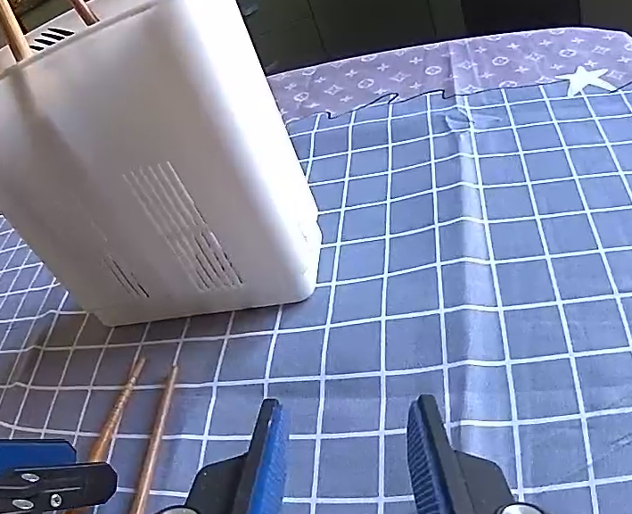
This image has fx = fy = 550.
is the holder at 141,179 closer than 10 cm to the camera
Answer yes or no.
No
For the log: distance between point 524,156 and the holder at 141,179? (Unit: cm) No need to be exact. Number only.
20
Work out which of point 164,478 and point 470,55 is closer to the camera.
point 164,478
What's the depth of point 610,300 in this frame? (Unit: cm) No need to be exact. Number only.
21
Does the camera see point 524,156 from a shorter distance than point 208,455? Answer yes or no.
No
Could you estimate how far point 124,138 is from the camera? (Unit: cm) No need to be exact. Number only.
20
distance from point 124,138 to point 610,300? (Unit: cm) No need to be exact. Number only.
21
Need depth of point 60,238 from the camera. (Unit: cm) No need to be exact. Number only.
24
